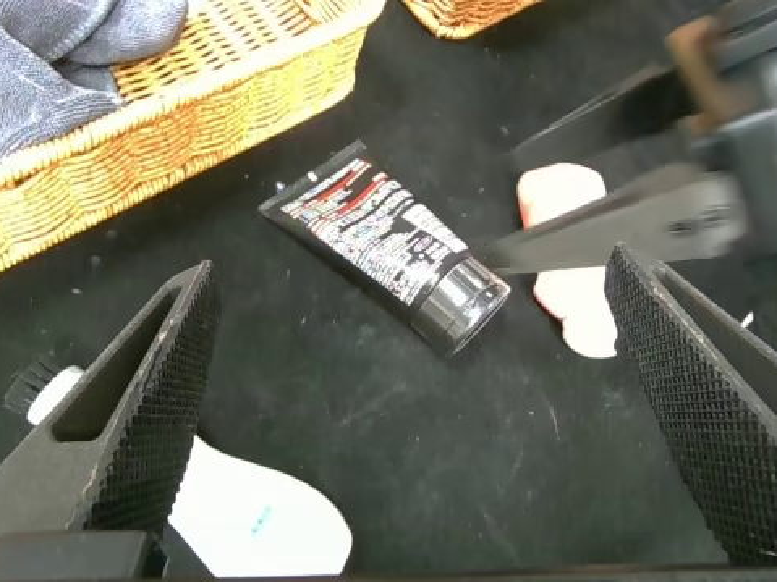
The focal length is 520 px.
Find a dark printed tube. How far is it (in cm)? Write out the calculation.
Location: (345, 210)
Edge pixels: (358, 280), (427, 209)
Apparent span = sqrt((427 - 358)^2 + (280 - 209)^2) = 99 px
Real span ≈ 5.1 cm
Distance = focal length * real span / apparent span = 520 * 5.1 / 99 = 26.8 cm
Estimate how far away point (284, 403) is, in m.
0.25
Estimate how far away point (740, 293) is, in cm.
35.2
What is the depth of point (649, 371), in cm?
10.7
